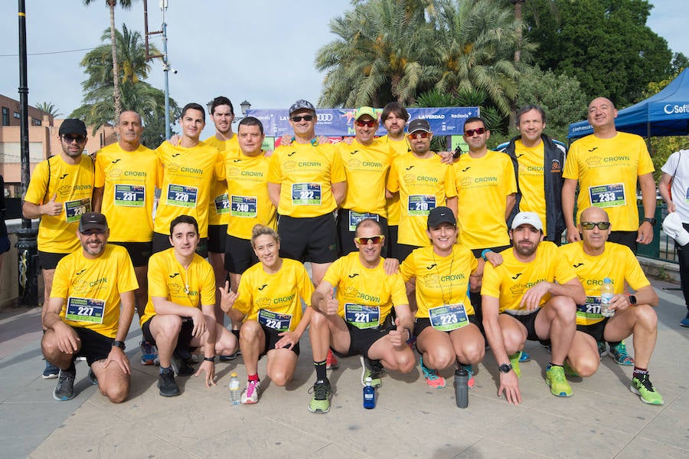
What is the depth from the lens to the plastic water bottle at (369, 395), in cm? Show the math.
Edges: (369, 378), (369, 409)
Actual size across the view ≈ 22.4 cm
Apparent size = 409 - 378 = 31 px
Focal length ≈ 500 px
Distance = focal length × actual size / apparent size = 500 × 22.4 / 31 = 361.3 cm
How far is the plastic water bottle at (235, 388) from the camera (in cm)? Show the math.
Edges: (233, 372), (236, 405)
Actual size across the view ≈ 24.7 cm
Apparent size = √((236 - 233)² + (405 - 372)²) = 33 px
Distance = focal length × actual size / apparent size = 500 × 24.7 / 33 = 374.2 cm
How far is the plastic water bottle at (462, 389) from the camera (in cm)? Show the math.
Edges: (460, 365), (461, 408)
Actual size across the view ≈ 30.5 cm
Apparent size = √((461 - 460)² + (408 - 365)²) = 43 px
Distance = focal length × actual size / apparent size = 500 × 30.5 / 43 = 354.7 cm
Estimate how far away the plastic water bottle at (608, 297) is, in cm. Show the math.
Edges: (607, 277), (607, 317)
Actual size across the view ≈ 31.4 cm
Apparent size = 317 - 277 = 40 px
Distance = focal length × actual size / apparent size = 500 × 31.4 / 40 = 392.5 cm
